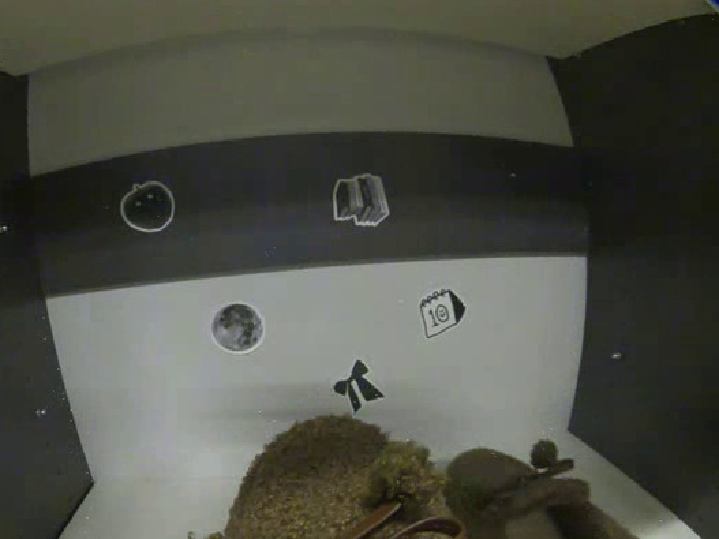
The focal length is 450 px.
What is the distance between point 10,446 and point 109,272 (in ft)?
0.493

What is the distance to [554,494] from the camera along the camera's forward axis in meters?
0.195

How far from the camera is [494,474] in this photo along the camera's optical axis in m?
0.234

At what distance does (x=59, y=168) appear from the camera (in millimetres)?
249

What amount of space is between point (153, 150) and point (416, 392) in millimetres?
281

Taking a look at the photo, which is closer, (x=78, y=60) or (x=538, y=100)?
(x=78, y=60)

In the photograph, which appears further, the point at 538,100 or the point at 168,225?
the point at 538,100

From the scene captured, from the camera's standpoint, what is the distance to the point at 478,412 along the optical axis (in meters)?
0.353

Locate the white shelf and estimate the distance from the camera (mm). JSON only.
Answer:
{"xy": [113, 532], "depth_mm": 223}

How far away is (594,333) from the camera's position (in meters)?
0.367

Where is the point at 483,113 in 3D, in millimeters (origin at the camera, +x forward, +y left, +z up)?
(327, -107, 145)

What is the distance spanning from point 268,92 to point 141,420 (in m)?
0.292

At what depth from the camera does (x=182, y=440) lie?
11.27 inches

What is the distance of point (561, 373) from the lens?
37.5 centimetres

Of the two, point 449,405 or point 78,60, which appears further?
point 449,405

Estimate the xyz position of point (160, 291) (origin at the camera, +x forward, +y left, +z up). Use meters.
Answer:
(0.272, 0.133, -0.014)

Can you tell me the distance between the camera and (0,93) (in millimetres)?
214

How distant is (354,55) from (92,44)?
0.190 metres
